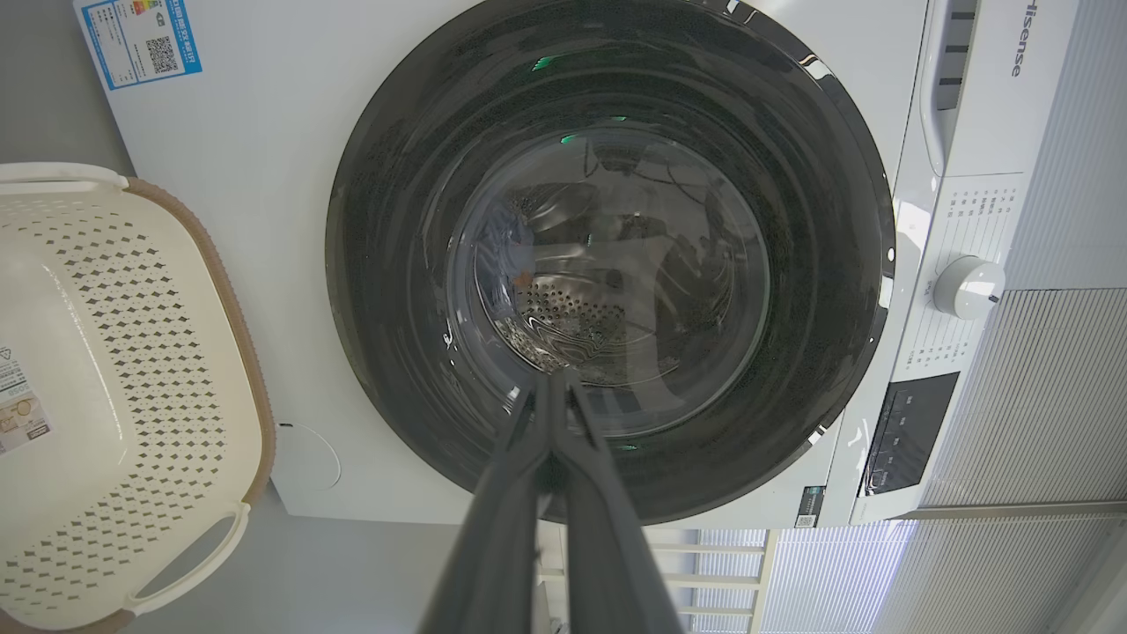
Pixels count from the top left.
To grasp the knob, what opening width is needed (mm)? Digits only.
Answer: 47
What distance separates the door from the camera (mm)? Digits only.
Answer: 350
